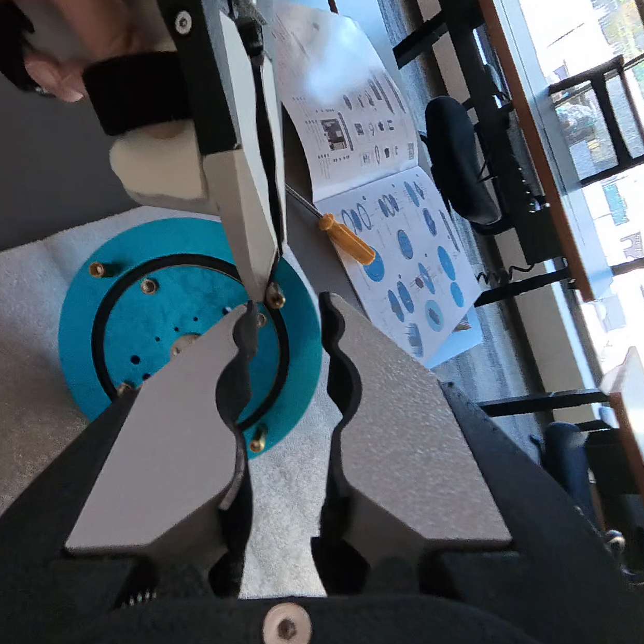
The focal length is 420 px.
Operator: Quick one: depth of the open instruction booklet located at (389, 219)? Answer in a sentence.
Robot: I'd say 50.5 centimeters.
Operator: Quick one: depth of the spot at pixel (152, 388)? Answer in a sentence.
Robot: I'd say 9.1 centimeters.
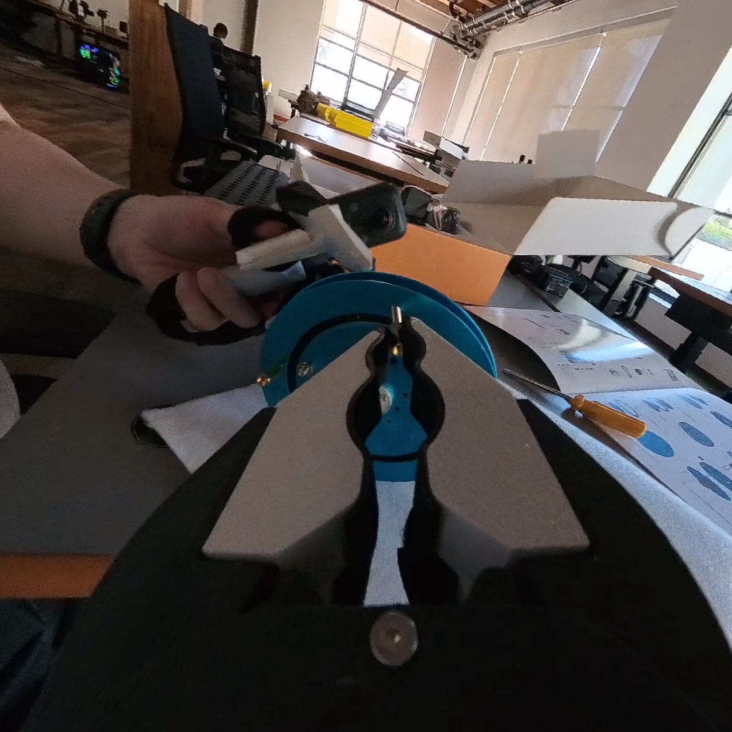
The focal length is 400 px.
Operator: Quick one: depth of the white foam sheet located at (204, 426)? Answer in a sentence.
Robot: I'd say 23.5 centimeters.
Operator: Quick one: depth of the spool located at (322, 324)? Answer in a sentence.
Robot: I'd say 17.8 centimeters.
